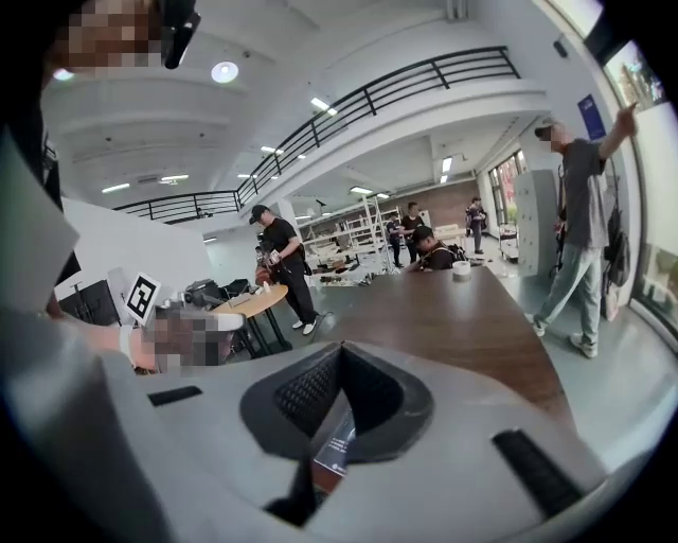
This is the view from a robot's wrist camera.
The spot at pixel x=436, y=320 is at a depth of 0.56 m.
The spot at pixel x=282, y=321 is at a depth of 2.58 m.
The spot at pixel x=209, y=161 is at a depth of 4.46 m.
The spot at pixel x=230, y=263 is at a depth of 5.36 m.
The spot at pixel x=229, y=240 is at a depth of 5.42 m.
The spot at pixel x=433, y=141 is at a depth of 2.33 m.
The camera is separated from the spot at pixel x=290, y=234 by 1.87 m.
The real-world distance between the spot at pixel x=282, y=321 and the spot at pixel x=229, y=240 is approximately 4.79 m.
